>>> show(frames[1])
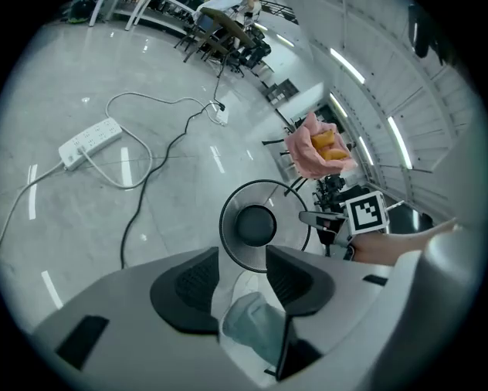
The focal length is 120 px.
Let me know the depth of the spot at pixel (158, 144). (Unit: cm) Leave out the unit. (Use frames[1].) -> 37.4
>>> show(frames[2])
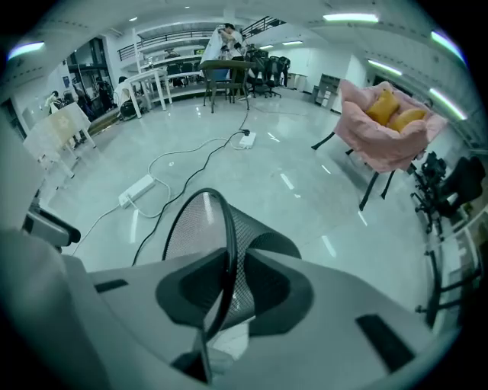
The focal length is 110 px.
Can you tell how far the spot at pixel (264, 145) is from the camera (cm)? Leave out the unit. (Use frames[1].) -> 121.3
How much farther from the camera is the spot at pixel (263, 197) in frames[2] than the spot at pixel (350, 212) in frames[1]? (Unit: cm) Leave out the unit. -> 35.7
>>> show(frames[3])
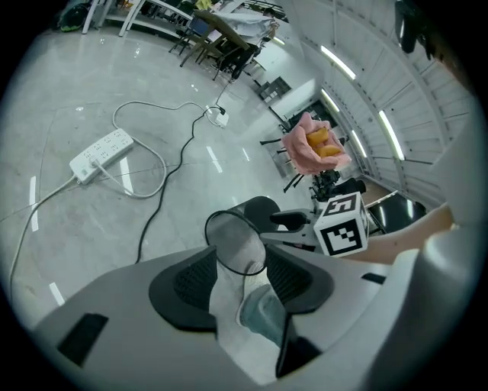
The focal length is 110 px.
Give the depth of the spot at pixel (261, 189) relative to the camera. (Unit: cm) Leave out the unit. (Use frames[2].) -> 55.1
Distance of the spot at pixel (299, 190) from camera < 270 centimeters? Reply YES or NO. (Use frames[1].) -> YES
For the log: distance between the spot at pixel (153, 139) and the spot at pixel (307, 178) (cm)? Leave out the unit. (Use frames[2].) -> 128.4
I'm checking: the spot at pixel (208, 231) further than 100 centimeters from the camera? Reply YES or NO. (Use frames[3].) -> NO
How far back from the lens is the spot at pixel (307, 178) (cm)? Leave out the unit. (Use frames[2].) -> 61.2
